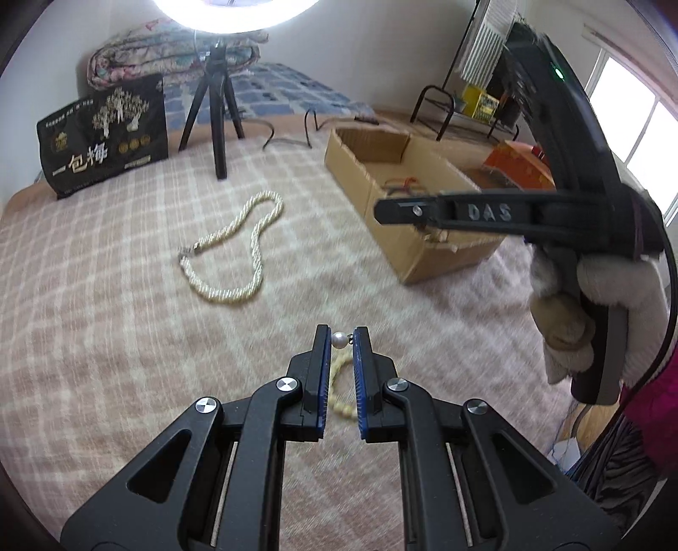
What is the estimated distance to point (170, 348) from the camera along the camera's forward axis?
17.6 centimetres

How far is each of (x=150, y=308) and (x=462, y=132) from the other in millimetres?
2752

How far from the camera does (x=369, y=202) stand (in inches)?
11.79

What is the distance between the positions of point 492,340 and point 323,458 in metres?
0.223

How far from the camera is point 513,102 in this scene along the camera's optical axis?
1.659m

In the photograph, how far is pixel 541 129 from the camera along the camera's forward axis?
0.090m

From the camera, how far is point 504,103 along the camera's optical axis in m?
1.712

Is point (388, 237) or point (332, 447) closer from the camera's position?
point (332, 447)

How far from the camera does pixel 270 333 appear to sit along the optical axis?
20.9 cm

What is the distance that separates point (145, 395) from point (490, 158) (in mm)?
1930

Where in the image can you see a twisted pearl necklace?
[237, 250]

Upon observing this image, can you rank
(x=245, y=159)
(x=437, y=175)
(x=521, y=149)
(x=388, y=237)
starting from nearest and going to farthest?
(x=388, y=237) → (x=245, y=159) → (x=437, y=175) → (x=521, y=149)

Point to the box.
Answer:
[407, 191]

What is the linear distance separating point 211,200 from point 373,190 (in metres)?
0.199

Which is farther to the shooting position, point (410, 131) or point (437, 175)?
point (410, 131)

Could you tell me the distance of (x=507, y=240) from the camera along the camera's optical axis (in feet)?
1.316

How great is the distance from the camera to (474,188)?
33.9cm

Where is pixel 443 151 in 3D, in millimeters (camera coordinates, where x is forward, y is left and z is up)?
(1546, -699, 787)

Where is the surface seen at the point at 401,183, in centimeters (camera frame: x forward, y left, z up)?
(40.5, -10.1, 13.8)

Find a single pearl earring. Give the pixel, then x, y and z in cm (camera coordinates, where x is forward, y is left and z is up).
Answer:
(338, 340), at (11.7, 0.1, -3.3)
